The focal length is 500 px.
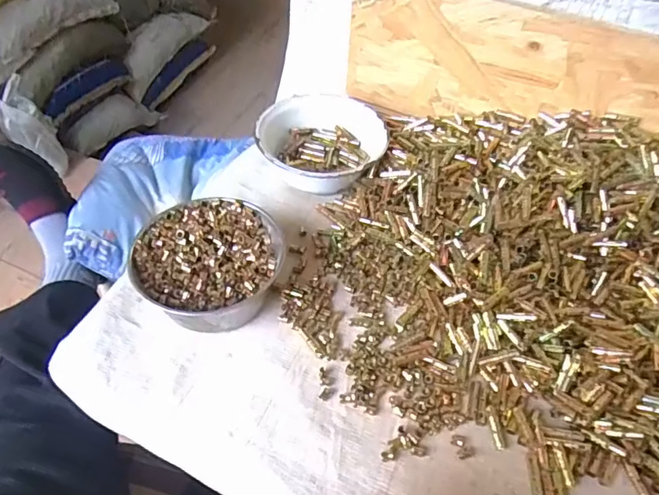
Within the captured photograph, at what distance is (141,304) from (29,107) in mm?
1004

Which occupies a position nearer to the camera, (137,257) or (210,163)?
(137,257)

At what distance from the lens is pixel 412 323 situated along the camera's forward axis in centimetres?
54.2

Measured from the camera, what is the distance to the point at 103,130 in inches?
62.75

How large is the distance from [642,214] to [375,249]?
31.5 cm

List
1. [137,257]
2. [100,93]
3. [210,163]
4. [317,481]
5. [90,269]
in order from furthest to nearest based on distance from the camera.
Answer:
[100,93], [210,163], [90,269], [137,257], [317,481]

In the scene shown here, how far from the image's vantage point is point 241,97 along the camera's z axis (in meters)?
1.928

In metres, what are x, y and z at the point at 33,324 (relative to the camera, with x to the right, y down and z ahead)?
(-0.385, 0.100, 0.644)

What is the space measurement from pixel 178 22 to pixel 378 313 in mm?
1631

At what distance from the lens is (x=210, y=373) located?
0.504m

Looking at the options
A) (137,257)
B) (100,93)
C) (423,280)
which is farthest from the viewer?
(100,93)

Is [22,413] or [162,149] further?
[162,149]

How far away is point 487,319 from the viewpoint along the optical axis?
52.6 cm

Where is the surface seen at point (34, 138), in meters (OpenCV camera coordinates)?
(-0.758, -0.279, 1.272)

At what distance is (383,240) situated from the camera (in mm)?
612

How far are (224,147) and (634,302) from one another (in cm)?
71.8

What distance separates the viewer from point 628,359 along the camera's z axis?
47.5cm

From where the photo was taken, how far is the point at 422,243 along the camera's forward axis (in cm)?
60.8

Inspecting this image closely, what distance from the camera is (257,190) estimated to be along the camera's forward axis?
691mm

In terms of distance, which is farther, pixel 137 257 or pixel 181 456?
pixel 137 257

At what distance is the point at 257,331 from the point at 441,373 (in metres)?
0.198

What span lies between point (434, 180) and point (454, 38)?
19.3 cm

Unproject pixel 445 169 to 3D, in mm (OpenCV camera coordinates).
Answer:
(150, -101, 638)
